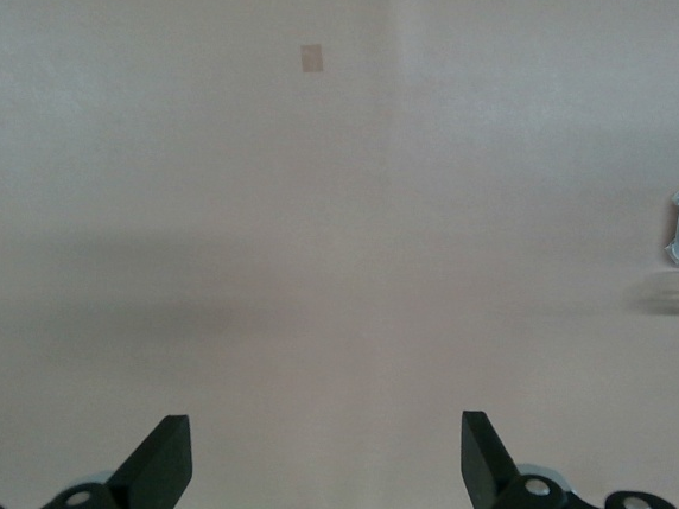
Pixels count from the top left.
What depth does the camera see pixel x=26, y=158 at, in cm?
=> 54.0 centimetres
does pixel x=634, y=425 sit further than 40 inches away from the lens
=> No
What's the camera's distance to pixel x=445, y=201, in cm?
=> 56.3 centimetres
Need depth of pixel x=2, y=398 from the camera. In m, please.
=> 0.601 metres
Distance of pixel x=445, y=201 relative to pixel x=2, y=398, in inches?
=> 24.2 inches
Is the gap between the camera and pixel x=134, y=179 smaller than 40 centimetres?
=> No
